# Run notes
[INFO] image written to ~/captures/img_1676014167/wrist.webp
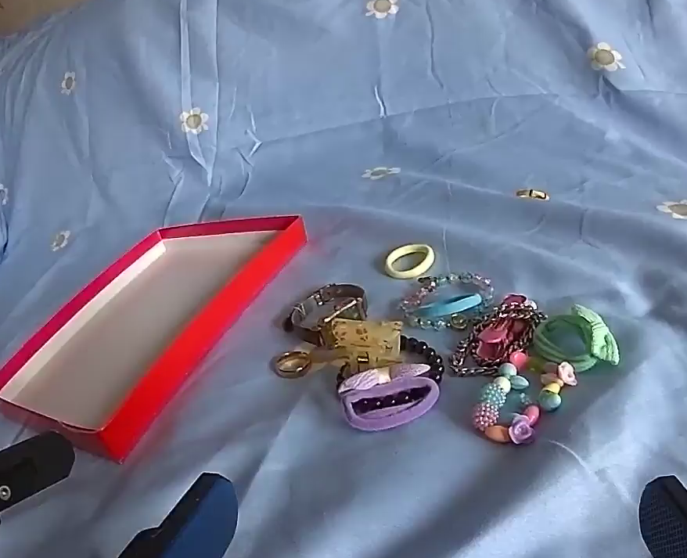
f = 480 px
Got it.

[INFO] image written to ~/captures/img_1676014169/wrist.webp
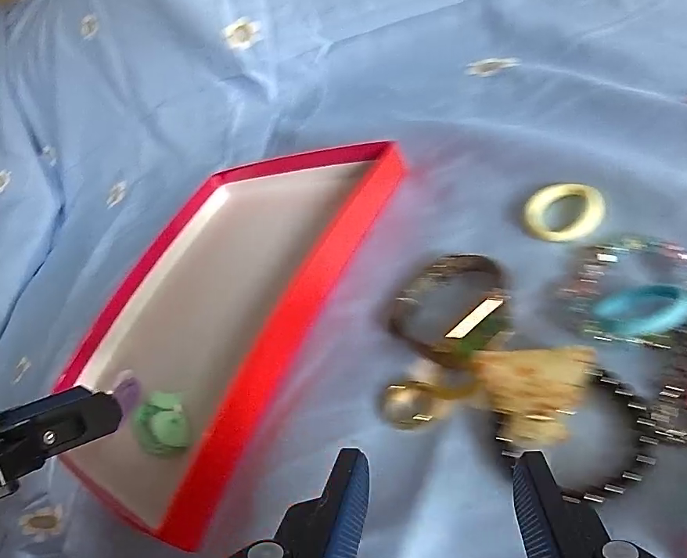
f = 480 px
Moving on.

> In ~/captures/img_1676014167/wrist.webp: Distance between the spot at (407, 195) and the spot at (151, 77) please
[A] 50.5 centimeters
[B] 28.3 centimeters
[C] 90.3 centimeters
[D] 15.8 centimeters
A
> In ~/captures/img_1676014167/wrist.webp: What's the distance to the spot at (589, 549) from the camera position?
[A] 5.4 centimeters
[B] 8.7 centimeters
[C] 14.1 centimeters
C
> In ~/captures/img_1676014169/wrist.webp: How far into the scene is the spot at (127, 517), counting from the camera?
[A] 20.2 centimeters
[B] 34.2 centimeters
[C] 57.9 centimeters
A
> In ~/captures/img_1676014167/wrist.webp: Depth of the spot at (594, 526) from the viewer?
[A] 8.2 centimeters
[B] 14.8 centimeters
B
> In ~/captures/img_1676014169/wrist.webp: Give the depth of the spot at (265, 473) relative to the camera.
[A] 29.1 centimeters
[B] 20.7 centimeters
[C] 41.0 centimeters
B
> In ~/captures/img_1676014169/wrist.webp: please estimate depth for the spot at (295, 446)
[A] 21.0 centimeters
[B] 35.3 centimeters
A
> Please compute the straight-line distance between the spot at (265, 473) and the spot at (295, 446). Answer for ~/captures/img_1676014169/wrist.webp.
1.9 centimeters
